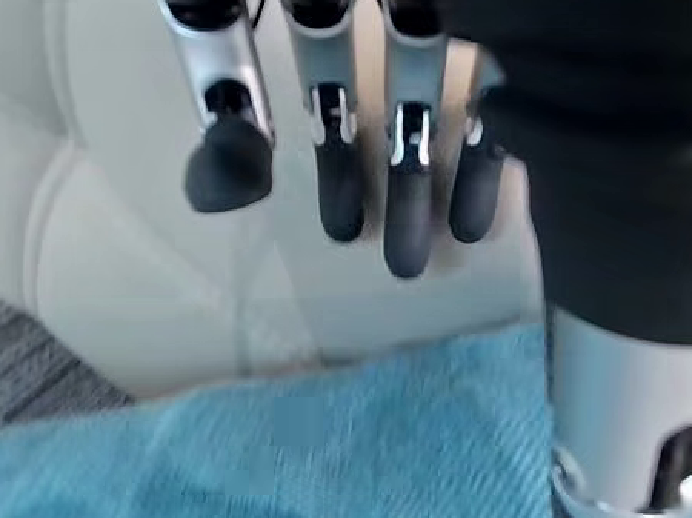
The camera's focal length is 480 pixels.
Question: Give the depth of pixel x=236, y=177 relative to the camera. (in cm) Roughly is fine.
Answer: 12 centimetres

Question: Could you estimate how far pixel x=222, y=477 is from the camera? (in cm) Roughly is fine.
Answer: 13 centimetres

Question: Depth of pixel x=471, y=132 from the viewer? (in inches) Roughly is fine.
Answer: 5 inches

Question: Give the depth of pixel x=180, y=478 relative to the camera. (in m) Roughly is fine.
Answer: 0.14 metres

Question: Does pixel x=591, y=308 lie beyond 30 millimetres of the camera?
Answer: yes

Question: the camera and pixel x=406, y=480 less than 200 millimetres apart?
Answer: yes

